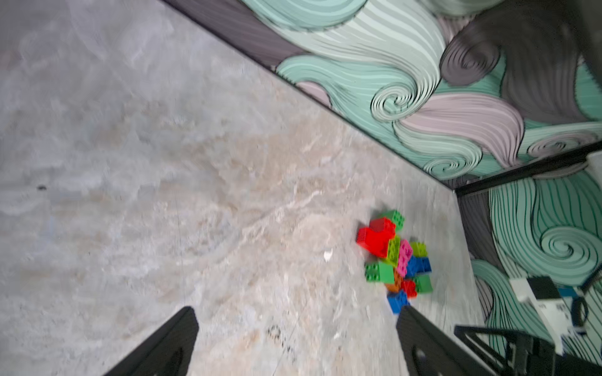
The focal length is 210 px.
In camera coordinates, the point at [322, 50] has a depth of 42.9 centimetres.
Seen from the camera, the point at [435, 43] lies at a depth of 40.9 centimetres.
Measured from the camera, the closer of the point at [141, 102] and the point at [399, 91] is the point at [141, 102].
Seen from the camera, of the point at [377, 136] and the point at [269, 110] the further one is the point at [377, 136].
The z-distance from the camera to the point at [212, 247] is 27.0 centimetres.
